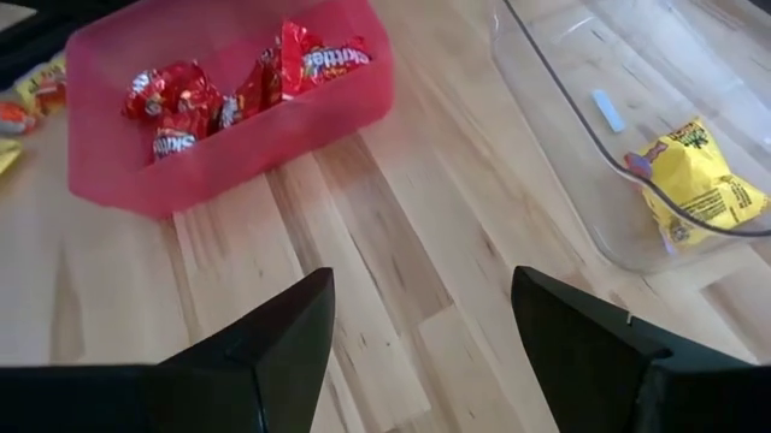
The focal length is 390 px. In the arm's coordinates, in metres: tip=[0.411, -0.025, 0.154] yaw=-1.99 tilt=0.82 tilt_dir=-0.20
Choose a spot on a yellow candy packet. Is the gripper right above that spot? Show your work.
Yellow candy packet: pixel (681, 161)
Spot straight below the gripper: (464, 347)
Offset right in the image ≈ 0.140 m
Offset up in the image ≈ 0.102 m
Image right, in the arm's axes = (cos(yaw), sin(yaw)) = (cos(-1.99), sin(-1.99)) = (-0.407, -0.913)
Image up, in the arm's axes = (-sin(yaw), cos(yaw)) = (0.913, -0.407)
Move = offset right · image right + offset up · image up = 0.140 · (-0.407, -0.913) + 0.102 · (0.913, -0.407) = (0.036, -0.169) m
New position = tip + move = (0.411, -0.025) + (0.036, -0.169) = (0.447, -0.194) m
Distance to move = √(0.036² + (-0.169)²) = 0.173 m
Lined up (within 0.02 m)? 0.173 ≥ 0.02, so no
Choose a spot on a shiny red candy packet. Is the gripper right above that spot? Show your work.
Shiny red candy packet: pixel (183, 126)
Spot straight below the gripper: (464, 347)
Offset right in the image ≈ -0.222 m
Offset up in the image ≈ 0.179 m
Image right, in the arm's axes = (cos(yaw), sin(yaw)) = (cos(-1.99), sin(-1.99)) = (-0.407, -0.913)
Image up, in the arm's axes = (-sin(yaw), cos(yaw)) = (0.913, -0.407)
Move = offset right · image right + offset up · image up = -0.222 · (-0.407, -0.913) + 0.179 · (0.913, -0.407) = (0.254, 0.130) m
New position = tip + move = (0.411, -0.025) + (0.254, 0.130) = (0.665, 0.105) m
Distance to move = √(0.254² + 0.130²) = 0.285 m
Lined up (within 0.02 m)? 0.285 ≥ 0.02, so no
